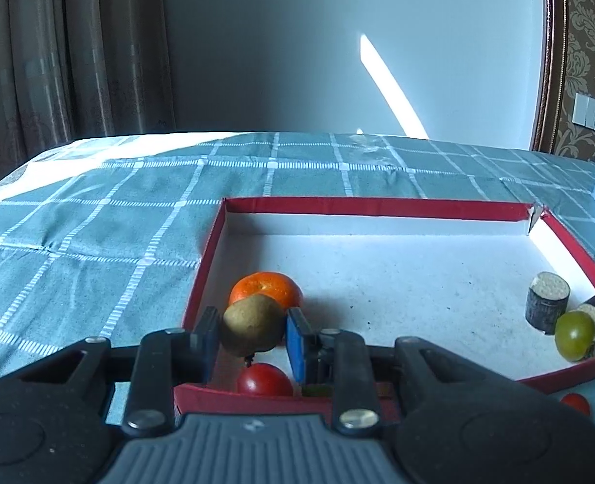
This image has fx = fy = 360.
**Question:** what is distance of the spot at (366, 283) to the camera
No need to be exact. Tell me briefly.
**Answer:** From where the picture was taken, the spot at (366, 283) is about 10 in away.

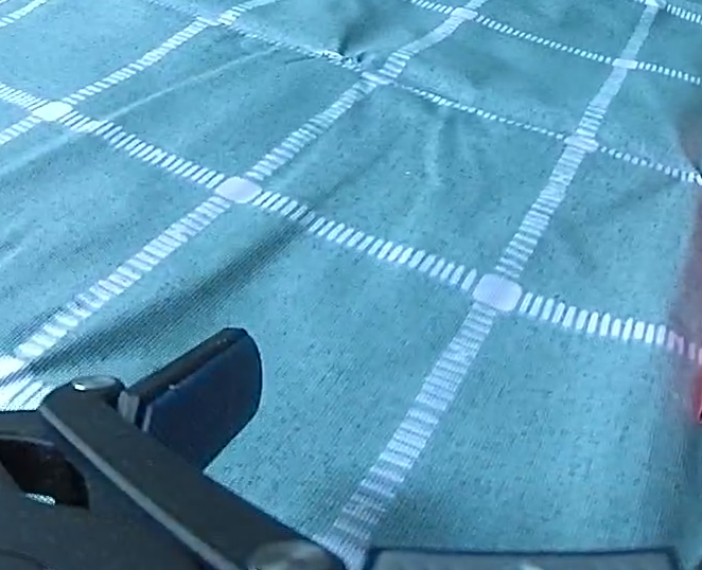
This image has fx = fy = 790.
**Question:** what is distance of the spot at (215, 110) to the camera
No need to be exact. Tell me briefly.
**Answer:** From where the picture was taken, the spot at (215, 110) is about 12 in away.

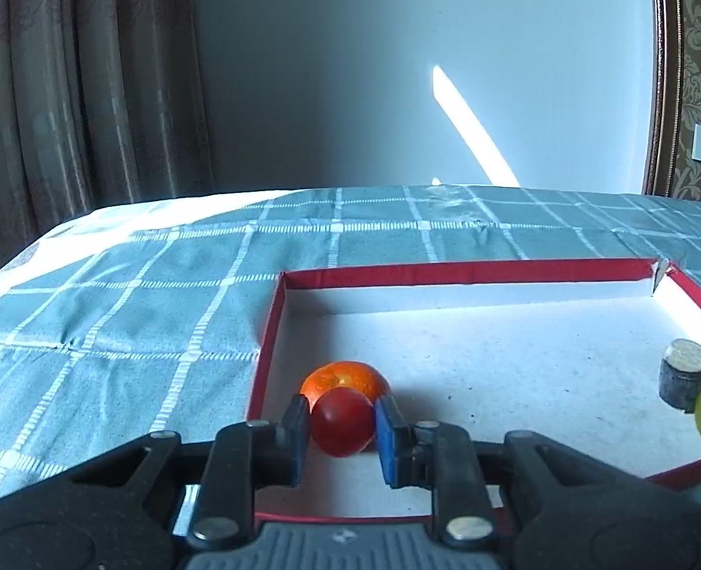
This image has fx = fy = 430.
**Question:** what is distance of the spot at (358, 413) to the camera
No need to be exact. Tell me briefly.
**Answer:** From where the picture was taken, the spot at (358, 413) is about 6 in away.

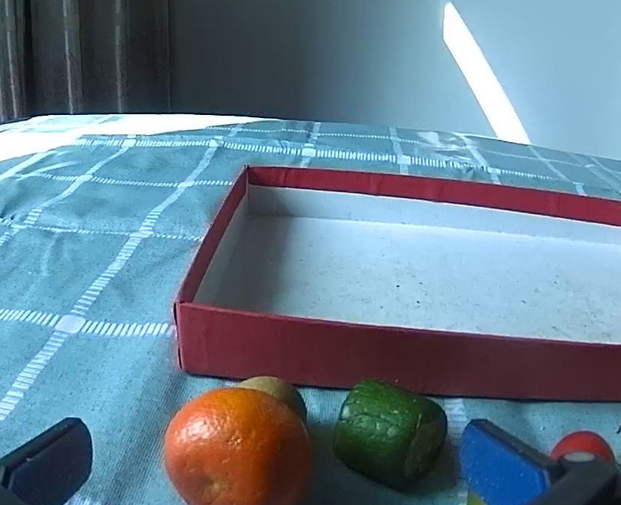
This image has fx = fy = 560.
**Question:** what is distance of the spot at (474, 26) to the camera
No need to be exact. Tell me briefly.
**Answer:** From where the picture was taken, the spot at (474, 26) is about 42 in away.

